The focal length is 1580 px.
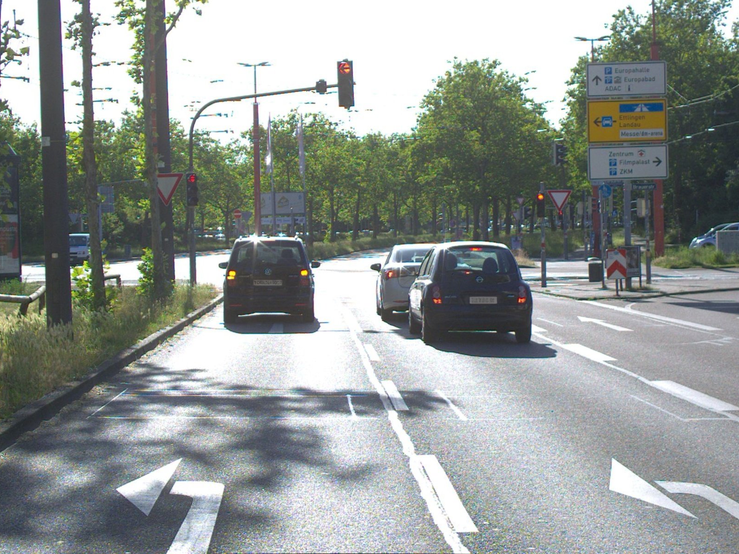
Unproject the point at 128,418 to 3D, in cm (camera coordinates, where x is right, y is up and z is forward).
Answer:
(-210, -123, 1373)

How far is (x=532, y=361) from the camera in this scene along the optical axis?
20.6 m

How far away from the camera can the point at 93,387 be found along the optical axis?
1526cm

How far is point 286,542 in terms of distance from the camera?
8.20 meters

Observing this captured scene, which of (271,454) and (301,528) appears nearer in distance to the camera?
(301,528)

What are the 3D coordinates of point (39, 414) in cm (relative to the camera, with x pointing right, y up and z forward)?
(-268, -111, 1282)

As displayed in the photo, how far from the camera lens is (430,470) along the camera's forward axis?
10.8m

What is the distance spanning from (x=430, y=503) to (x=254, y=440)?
3361 millimetres

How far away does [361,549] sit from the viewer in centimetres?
810

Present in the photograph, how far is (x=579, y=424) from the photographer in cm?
1364

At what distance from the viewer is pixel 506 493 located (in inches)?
390

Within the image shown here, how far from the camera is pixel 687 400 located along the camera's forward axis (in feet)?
51.6

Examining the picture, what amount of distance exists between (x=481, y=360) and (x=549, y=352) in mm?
1880

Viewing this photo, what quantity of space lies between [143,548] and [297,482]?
235cm

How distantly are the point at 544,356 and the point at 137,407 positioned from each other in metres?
8.28

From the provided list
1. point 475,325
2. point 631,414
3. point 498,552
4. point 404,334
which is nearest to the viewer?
point 498,552

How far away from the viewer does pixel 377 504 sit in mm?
9333

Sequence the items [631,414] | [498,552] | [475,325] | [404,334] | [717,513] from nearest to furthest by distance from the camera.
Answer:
1. [498,552]
2. [717,513]
3. [631,414]
4. [475,325]
5. [404,334]

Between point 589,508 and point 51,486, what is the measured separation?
3.33m

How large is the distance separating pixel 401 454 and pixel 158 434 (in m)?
2.22

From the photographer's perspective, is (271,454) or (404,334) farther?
(404,334)

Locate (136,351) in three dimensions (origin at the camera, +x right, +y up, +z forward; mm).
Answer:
(-2977, -945, 20145)

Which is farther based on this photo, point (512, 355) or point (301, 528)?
point (512, 355)
